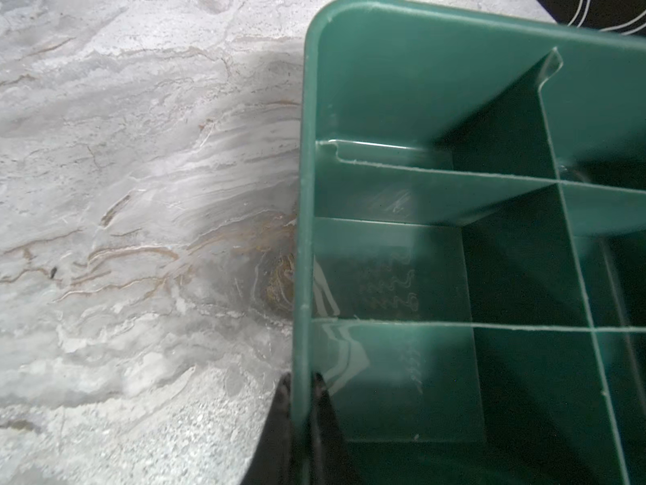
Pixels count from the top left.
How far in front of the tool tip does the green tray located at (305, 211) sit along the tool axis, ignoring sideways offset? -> 0.6 in
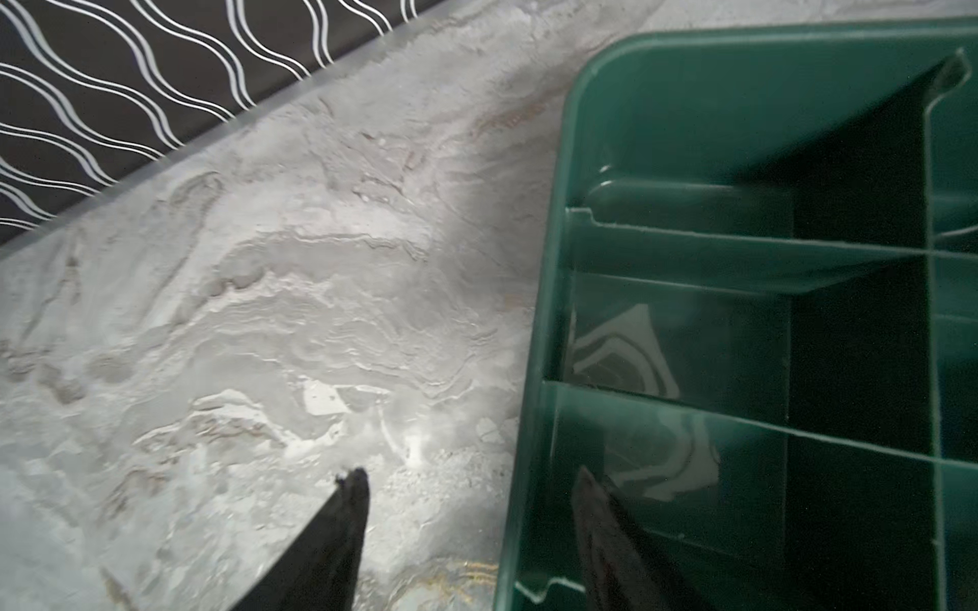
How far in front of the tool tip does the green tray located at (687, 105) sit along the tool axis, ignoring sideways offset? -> 4.1 in
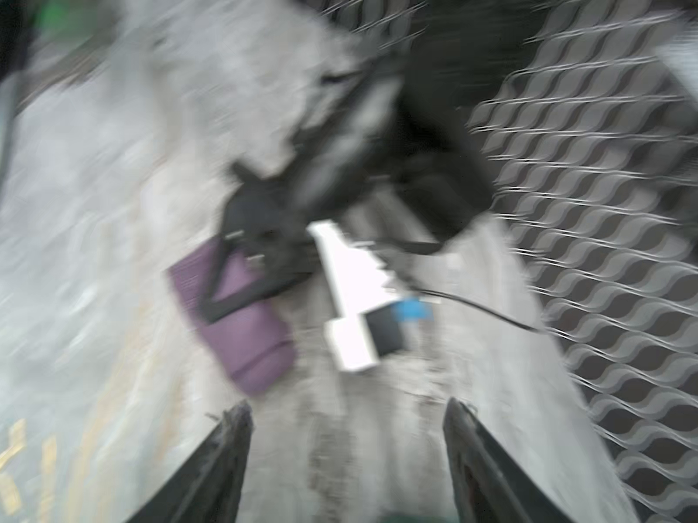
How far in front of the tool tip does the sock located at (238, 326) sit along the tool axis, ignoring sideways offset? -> 3.8 in
